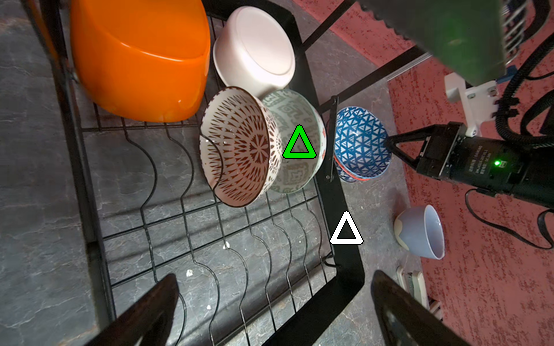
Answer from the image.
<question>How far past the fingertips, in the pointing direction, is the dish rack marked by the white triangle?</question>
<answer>About 16.8 cm</answer>
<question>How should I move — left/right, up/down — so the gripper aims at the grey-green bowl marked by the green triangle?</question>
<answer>Right 3.8 cm / up 0.1 cm</answer>
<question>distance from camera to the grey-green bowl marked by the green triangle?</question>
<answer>About 27.4 cm</answer>
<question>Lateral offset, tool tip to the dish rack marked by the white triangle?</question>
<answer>Right 11.3 cm</answer>
